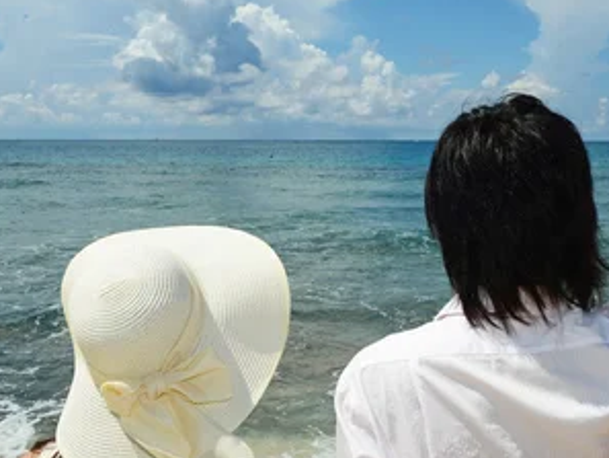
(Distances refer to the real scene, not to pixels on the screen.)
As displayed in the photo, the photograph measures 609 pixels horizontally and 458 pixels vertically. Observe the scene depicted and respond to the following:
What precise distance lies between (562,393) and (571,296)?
6.7 inches

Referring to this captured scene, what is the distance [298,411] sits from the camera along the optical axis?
7360 millimetres

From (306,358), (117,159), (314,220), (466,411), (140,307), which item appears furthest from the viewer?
(117,159)

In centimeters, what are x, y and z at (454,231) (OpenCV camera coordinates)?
(26, 0, 138)

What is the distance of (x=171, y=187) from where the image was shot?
38698mm

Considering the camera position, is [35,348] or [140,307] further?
[35,348]

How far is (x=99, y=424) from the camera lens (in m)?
1.80

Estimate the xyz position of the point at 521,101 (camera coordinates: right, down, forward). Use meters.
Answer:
(0.40, -0.23, 1.41)

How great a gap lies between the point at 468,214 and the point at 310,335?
8.82m

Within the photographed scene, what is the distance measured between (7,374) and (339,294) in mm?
5217

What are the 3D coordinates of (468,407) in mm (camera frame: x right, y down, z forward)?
(270, 292, 1299)

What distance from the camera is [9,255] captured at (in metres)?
16.8

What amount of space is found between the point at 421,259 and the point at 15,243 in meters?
9.27

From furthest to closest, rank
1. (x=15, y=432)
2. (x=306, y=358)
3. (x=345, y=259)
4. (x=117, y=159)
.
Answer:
(x=117, y=159), (x=345, y=259), (x=306, y=358), (x=15, y=432)

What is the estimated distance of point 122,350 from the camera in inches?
65.9

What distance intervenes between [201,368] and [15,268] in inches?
567

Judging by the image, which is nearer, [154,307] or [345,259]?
[154,307]

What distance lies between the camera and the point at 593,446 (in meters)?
1.33

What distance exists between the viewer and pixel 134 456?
1791 millimetres

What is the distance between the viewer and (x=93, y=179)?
4480 centimetres

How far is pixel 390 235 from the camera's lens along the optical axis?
19764 mm

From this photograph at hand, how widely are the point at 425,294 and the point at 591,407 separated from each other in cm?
1137

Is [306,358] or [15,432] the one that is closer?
[15,432]
